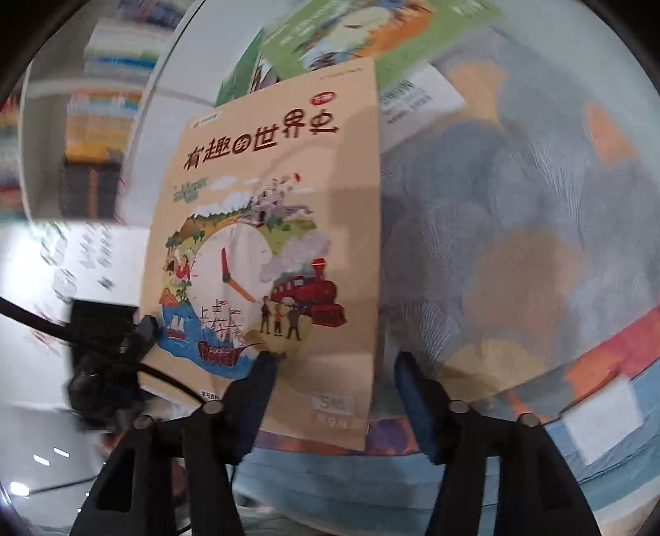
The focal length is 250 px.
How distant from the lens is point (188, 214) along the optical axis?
0.155 metres

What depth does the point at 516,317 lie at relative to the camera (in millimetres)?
91

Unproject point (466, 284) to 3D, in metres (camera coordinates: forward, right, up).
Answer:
(0.109, 0.064, 0.002)

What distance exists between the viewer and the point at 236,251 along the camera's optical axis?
0.135 m

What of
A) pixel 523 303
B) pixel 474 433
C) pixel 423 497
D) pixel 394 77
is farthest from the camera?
pixel 394 77

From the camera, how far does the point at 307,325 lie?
4.62 inches

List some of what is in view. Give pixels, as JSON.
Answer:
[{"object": "green book", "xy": [371, 32]}, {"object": "white booklet", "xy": [417, 98]}]

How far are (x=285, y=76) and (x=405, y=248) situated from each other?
0.216 metres

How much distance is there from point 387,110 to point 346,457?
0.804 feet

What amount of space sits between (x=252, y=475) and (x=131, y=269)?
6.094 feet

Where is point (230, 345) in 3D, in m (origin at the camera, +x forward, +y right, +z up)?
(0.132, -0.056, -0.032)

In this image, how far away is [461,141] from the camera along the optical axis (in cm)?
10.6

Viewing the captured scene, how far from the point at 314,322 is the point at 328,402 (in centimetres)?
3.9

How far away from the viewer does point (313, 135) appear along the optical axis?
127mm

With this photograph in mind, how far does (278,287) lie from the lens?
0.407 ft

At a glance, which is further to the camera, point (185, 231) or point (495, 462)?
point (185, 231)

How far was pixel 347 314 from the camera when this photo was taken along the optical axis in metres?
0.111
